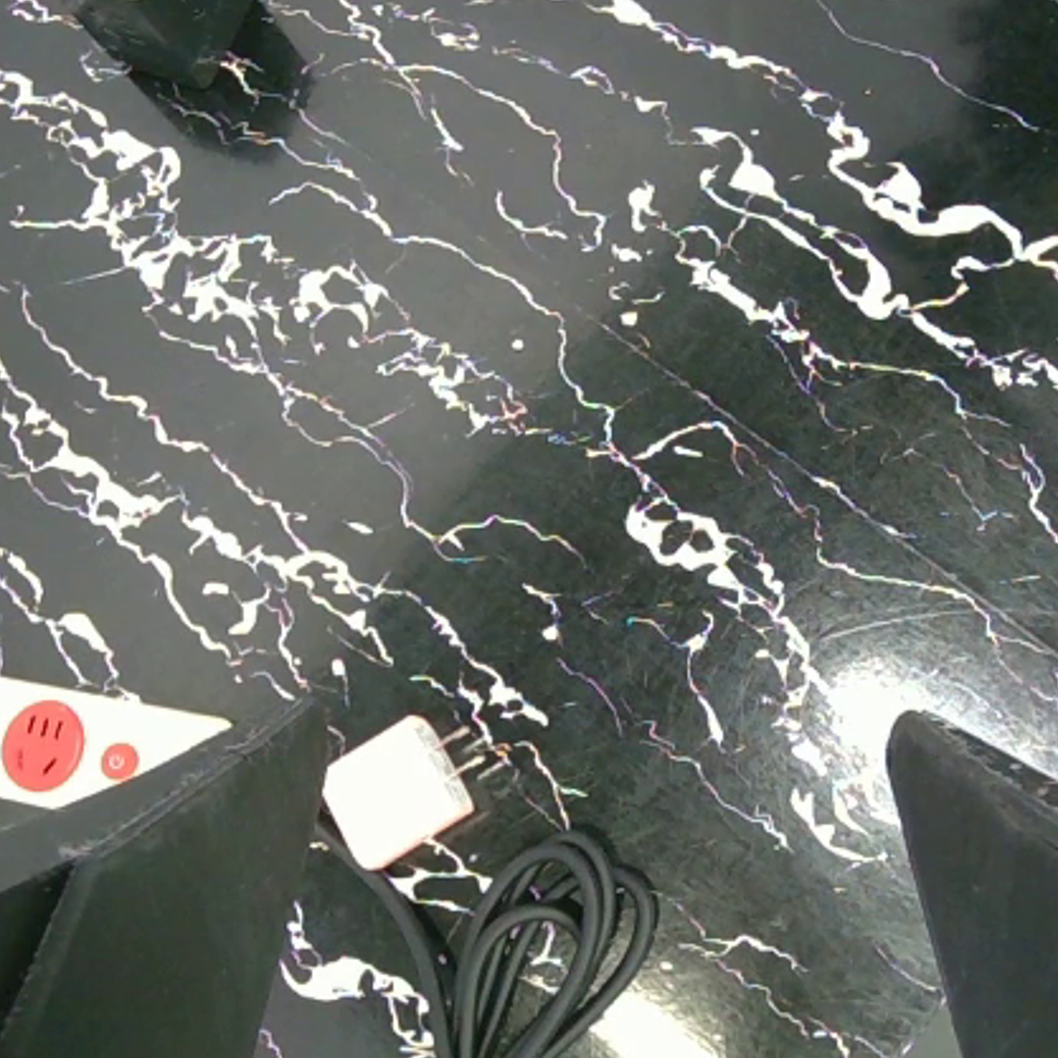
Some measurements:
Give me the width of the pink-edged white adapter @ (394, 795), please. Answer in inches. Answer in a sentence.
I'd put it at 1.8 inches.

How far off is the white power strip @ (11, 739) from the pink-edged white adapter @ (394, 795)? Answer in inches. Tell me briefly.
Around 6.4 inches.

